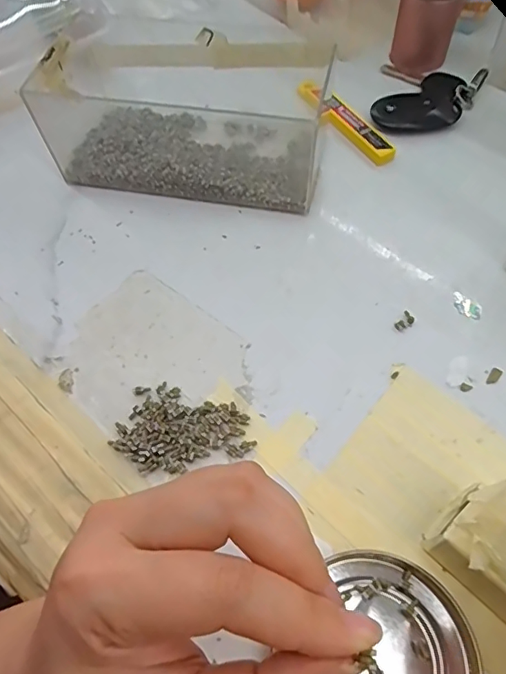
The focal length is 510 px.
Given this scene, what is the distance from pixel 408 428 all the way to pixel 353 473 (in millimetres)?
37

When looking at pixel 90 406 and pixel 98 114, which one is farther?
pixel 98 114

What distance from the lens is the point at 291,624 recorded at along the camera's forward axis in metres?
0.132

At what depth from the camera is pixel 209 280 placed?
0.314 meters

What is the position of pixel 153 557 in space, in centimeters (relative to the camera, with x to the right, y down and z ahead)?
(-2.8, 6.1, 14.1)

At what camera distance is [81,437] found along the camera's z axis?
0.259 m

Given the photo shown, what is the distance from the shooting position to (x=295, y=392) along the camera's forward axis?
0.892 ft

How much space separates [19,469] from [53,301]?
105 mm

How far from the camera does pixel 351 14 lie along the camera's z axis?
39.2 centimetres

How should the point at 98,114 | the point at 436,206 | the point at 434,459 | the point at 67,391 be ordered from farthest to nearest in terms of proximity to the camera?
the point at 98,114, the point at 436,206, the point at 67,391, the point at 434,459

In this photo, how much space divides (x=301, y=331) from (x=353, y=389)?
0.046 metres

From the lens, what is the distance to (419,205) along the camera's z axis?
13.29 inches

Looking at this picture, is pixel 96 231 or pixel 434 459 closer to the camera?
pixel 434 459

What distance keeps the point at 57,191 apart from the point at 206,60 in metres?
0.135

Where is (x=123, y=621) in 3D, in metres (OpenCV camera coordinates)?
(-0.034, 0.074, 0.133)

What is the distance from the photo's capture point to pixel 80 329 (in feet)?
0.985

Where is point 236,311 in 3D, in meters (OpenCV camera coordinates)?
(-0.010, -0.015, 0.302)

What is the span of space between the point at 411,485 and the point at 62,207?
280 millimetres

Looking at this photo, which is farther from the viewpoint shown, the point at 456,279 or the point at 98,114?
the point at 98,114

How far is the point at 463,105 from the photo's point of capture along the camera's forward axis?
37.8 cm

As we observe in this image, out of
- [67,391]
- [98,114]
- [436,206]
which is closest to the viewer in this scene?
[67,391]

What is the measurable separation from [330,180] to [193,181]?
0.309ft

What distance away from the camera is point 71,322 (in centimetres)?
30.3
